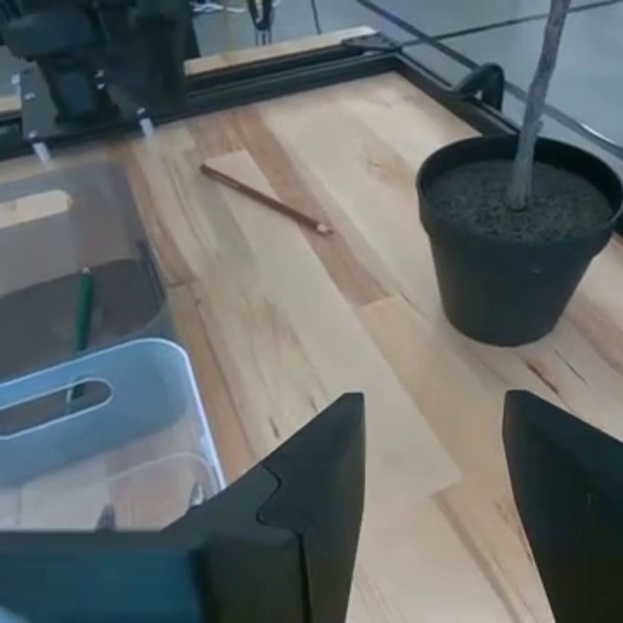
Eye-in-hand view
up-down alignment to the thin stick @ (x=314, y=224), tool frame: down 40 millimetres
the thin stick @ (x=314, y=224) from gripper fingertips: 383 millimetres
